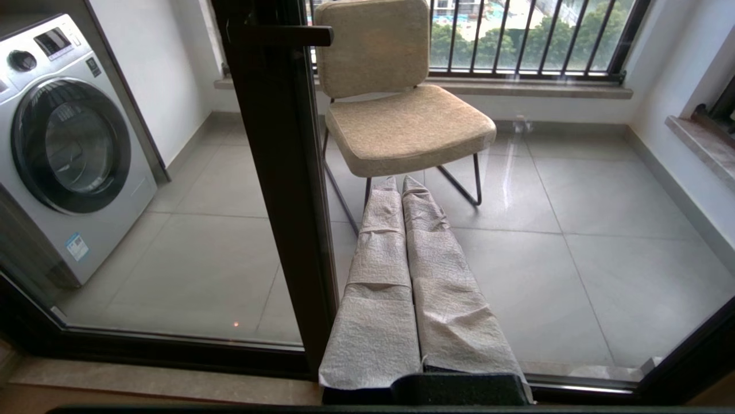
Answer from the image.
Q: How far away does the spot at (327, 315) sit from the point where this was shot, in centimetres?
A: Somewhere near 87.2 centimetres.
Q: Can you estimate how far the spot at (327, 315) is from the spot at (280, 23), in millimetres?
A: That's roughly 624 millimetres.
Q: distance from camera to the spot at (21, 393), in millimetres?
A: 1140 millimetres or so.
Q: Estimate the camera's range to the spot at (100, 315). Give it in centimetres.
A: The camera is 135.8 centimetres from the spot at (100, 315).
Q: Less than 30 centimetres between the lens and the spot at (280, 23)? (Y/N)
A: N
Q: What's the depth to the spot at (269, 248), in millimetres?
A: The spot at (269, 248) sits about 1551 millimetres away.
